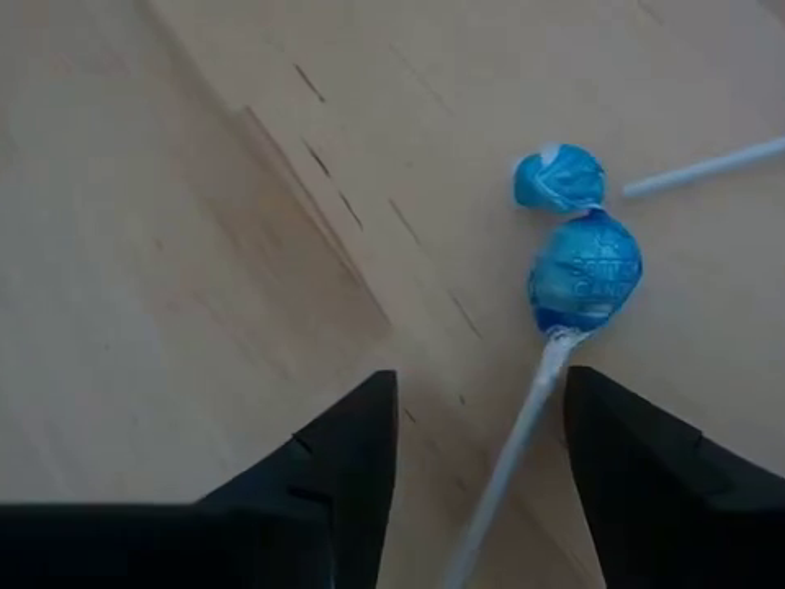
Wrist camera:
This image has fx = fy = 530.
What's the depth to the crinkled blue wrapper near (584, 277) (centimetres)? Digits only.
9.9
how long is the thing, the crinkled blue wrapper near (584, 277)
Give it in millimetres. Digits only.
26
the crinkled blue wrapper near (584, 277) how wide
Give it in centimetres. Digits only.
1.8
